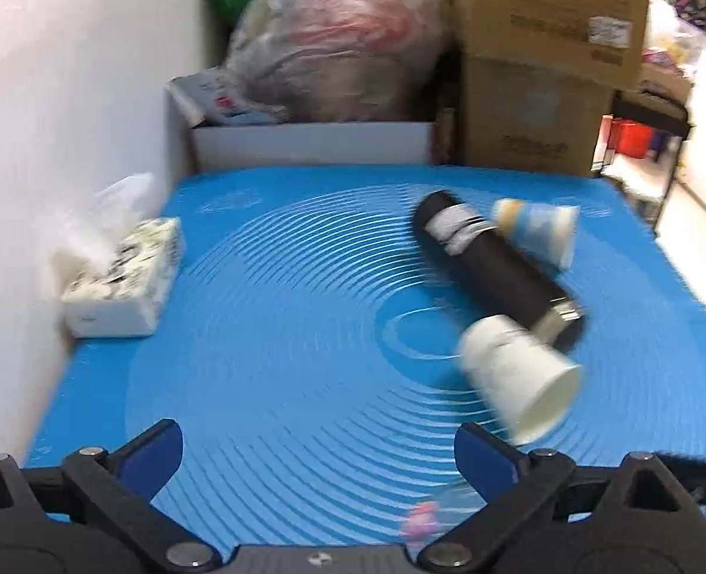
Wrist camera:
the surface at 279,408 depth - 31.9cm.
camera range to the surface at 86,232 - 35.3cm.
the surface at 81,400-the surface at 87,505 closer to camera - The surface at 87,505.
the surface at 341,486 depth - 26.9cm.
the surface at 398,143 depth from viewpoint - 62.0cm.
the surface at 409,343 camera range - 36.8cm.
